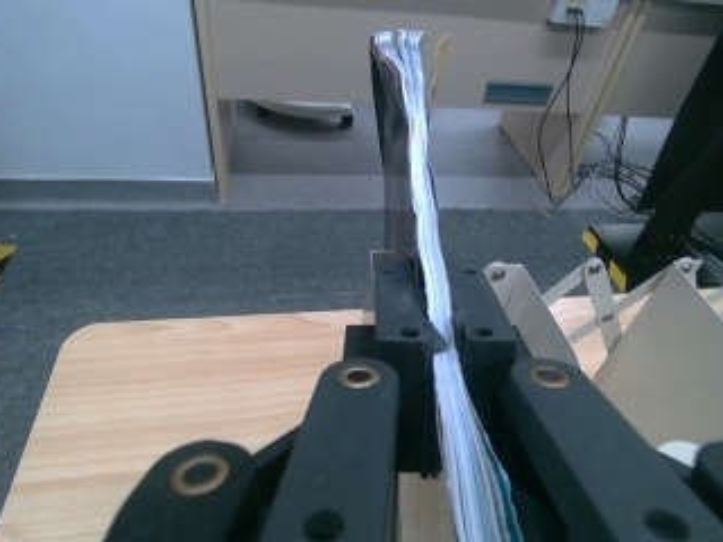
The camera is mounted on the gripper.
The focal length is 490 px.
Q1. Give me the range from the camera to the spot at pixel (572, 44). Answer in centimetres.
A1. 138.3 centimetres.

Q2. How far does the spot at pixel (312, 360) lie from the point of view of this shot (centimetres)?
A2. 41.3 centimetres.

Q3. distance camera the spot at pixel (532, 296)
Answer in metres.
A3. 0.279 metres.

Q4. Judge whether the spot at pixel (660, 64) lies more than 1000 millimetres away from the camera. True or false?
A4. True.

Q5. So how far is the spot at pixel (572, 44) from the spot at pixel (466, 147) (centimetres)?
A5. 62.7 centimetres.

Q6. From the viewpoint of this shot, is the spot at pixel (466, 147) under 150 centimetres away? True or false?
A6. False.

